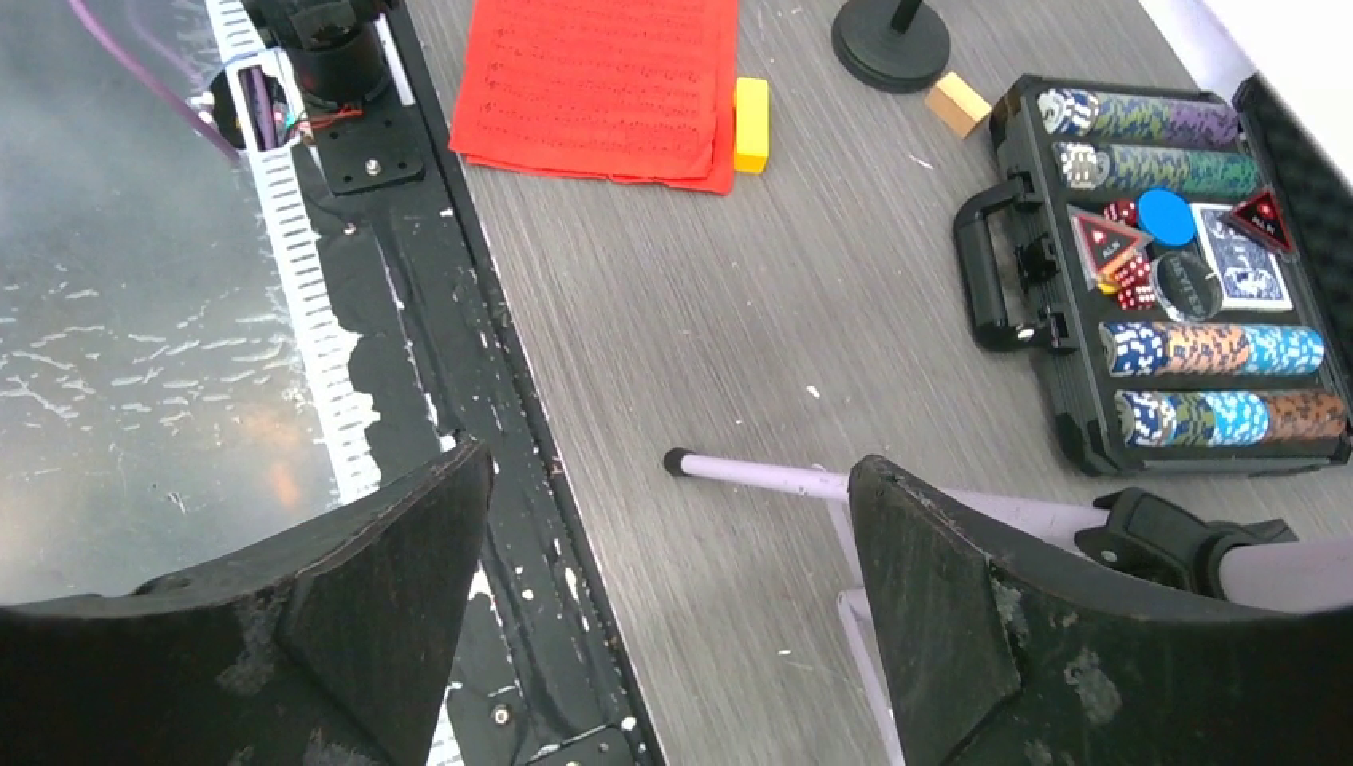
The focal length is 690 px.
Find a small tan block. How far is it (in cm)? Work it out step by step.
Location: (956, 102)
Opposite edges: (937, 84), (977, 125)
Size in pixels = sqrt((977 - 937)^2 + (125 - 84)^2) = 57 px
Physical size: about 5.0 cm
Depth = focal length * physical size / size in pixels = 690 * 5.0 / 57 = 60.5 cm
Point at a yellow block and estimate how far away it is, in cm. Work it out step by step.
Location: (753, 88)
Opposite edges: (752, 78), (752, 173)
Size in pixels = 173 - 78 = 95 px
Physical size: about 8.1 cm
Depth = focal length * physical size / size in pixels = 690 * 8.1 / 95 = 58.8 cm
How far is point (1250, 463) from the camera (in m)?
0.494
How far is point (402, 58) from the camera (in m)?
0.558
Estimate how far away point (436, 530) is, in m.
0.118
